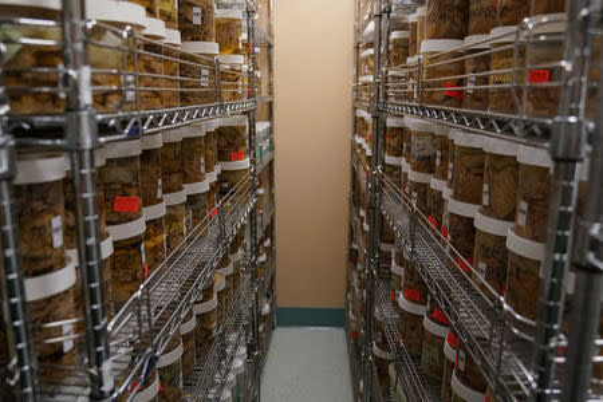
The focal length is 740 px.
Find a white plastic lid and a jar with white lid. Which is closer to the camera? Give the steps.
White plastic lid: at (40, 169), depth ≈ 175.3 cm
Jar with white lid: at (523, 279), depth ≈ 202.0 cm
Depths: 175.3 < 202.0
Closer: white plastic lid
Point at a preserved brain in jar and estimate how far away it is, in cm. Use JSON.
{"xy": [229, 31], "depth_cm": 361.4}
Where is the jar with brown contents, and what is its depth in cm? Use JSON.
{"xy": [40, 212], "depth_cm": 178.1}
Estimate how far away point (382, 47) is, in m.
3.996
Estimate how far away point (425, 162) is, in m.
3.162
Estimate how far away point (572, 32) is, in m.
1.558
